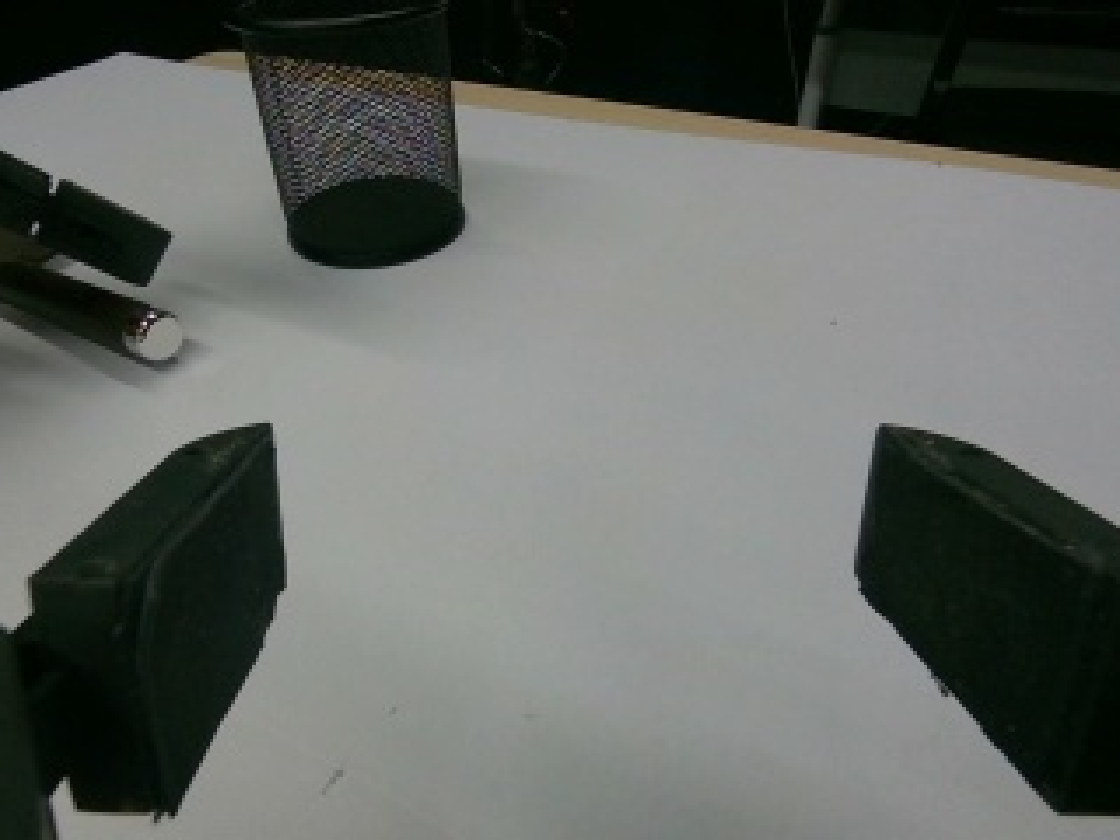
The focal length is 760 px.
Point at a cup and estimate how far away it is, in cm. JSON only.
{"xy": [344, 57], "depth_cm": 27.2}
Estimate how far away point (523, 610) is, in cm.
19.2
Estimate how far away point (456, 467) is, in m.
0.233
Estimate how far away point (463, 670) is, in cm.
18.1
